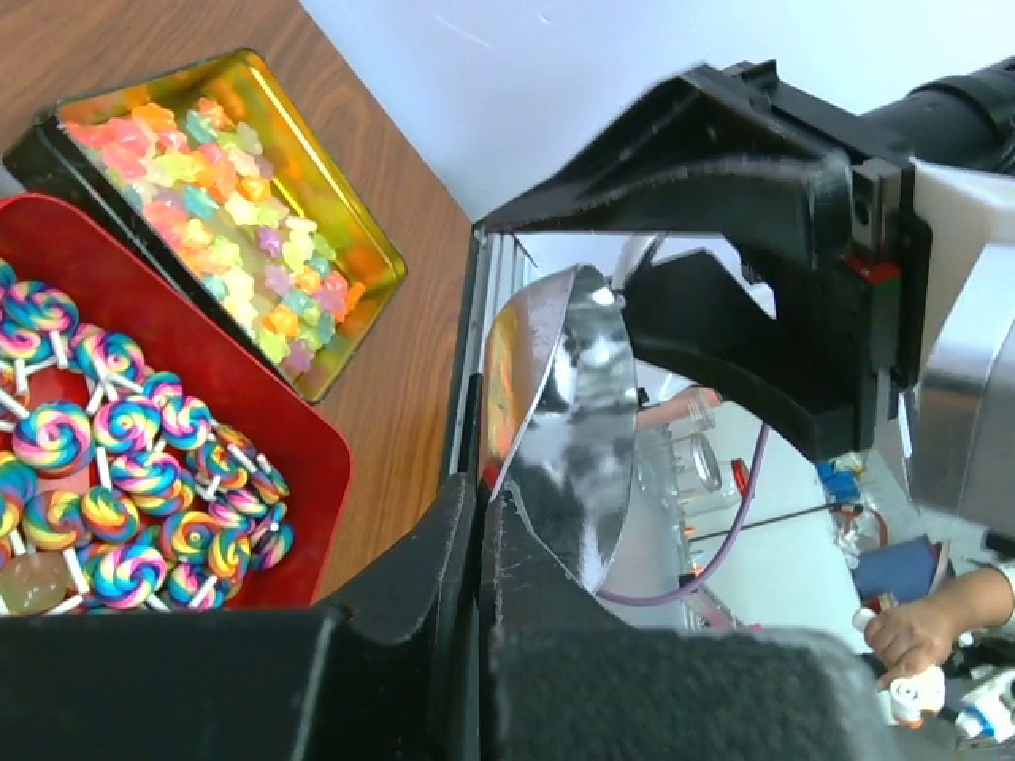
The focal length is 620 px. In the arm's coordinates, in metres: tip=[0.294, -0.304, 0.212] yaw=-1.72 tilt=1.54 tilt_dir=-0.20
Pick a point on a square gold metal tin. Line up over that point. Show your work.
Square gold metal tin: at (48, 159)
Where the gripper would land: (483, 487)
Offset right in the picture ~ -0.097 m
Offset up in the picture ~ 0.164 m
Picture right, in the arm's axes = (cos(yaw), sin(yaw)) = (cos(-1.72), sin(-1.72)) = (-0.149, -0.989)
Picture up, in the arm's axes = (-sin(yaw), cos(yaw)) = (0.989, -0.149)
Move = offset right * picture right + offset up * picture up = -0.097 * (-0.149, -0.989) + 0.164 * (0.989, -0.149) = (0.177, 0.071) m
New position = tip + move = (0.294, -0.304) + (0.177, 0.071) = (0.471, -0.233) m
Distance to move = sqrt(0.177**2 + 0.071**2) = 0.191 m
Lined up before moving (within 0.02 m)? 0.191 >= 0.02, so no
